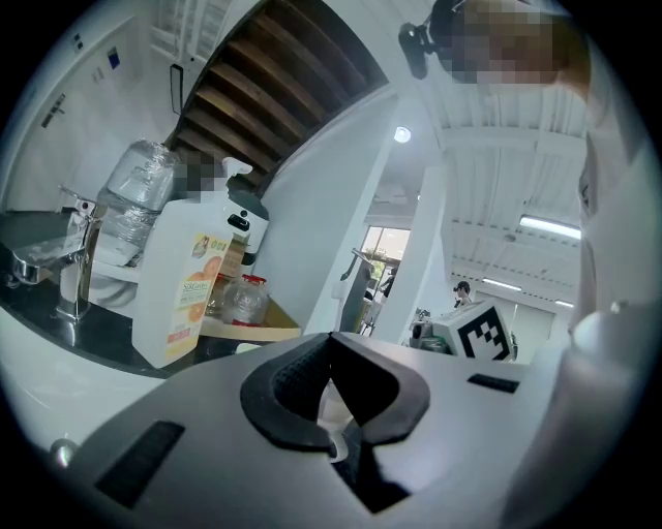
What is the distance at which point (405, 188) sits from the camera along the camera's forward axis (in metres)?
4.298

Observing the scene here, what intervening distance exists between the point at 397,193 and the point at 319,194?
472.3cm

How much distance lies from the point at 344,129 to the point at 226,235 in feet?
5.458

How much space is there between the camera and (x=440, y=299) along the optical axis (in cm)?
530.0

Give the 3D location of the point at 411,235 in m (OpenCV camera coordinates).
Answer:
(0.788, -0.254, 1.400)

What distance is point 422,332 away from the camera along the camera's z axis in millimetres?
137

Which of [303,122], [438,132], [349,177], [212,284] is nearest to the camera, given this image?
[212,284]

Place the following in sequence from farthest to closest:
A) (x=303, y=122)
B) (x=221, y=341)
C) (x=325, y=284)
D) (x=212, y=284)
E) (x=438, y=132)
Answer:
(x=303, y=122), (x=438, y=132), (x=325, y=284), (x=221, y=341), (x=212, y=284)

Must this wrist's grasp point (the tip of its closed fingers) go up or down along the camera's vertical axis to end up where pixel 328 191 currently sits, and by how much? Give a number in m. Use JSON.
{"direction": "up", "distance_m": 0.525}

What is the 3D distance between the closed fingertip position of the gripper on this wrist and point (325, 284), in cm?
62.9

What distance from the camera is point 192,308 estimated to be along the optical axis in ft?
0.576

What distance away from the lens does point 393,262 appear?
5.955m

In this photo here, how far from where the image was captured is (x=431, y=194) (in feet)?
4.540

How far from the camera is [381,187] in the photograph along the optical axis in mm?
4761

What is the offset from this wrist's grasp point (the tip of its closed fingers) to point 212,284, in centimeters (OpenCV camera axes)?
(-19.5, -1.6, 10.3)

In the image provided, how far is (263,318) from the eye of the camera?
2.947 ft

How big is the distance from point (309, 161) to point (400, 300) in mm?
1617

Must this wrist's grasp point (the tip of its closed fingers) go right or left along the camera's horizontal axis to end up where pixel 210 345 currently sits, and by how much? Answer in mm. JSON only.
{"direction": "left", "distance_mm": 237}

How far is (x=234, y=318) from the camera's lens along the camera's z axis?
75.0 cm

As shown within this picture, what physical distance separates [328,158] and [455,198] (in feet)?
6.997

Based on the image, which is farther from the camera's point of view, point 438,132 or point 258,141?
point 258,141

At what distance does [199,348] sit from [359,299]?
130.9cm

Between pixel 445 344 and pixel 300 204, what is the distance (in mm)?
1264

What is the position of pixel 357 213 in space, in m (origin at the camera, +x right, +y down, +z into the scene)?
(0.143, -0.250, 0.786)

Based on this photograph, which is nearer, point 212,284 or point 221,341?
point 212,284

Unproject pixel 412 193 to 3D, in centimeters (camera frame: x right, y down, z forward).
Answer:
(260.5, -214.0, 437.2)

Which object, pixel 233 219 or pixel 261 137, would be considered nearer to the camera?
pixel 233 219
